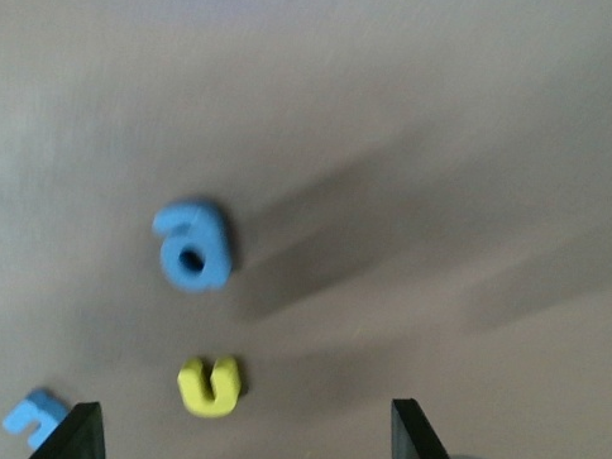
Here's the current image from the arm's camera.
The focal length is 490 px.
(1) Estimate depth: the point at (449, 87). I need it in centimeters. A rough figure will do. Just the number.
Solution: 16
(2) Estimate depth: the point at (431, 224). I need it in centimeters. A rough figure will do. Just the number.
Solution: 18
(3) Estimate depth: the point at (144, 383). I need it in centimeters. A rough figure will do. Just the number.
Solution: 21
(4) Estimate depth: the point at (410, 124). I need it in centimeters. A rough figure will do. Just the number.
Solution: 16
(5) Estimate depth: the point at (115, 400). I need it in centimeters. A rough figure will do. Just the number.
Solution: 22
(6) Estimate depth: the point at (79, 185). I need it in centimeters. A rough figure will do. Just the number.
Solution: 18
